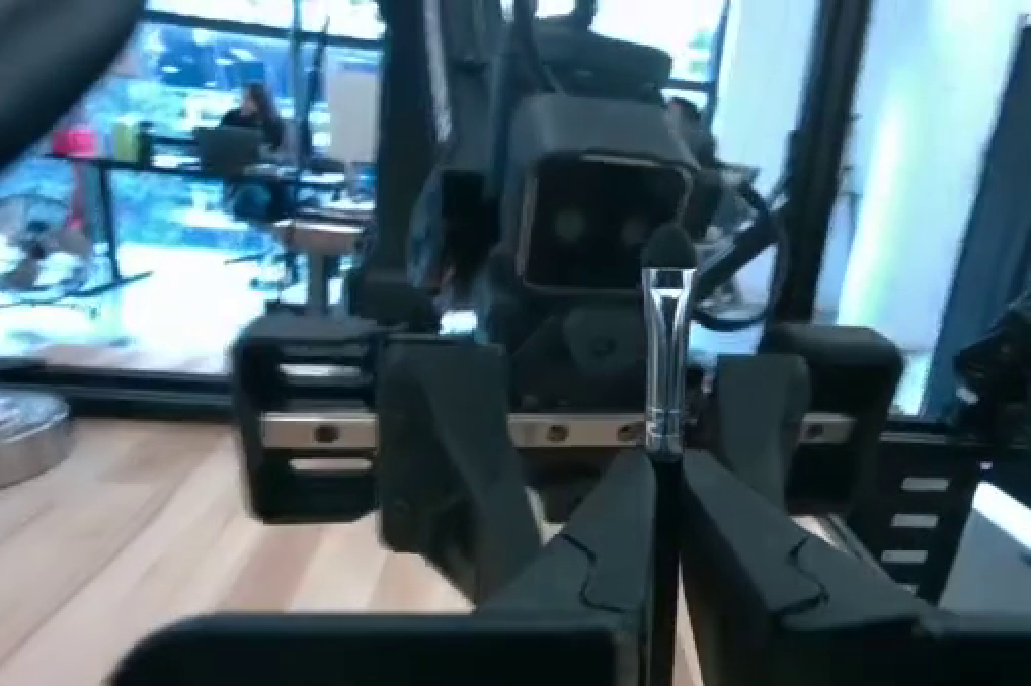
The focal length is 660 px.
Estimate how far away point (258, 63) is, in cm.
380.3
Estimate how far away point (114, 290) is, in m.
3.71
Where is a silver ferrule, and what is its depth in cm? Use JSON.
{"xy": [669, 282], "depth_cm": 10.1}
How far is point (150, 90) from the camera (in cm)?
368.1
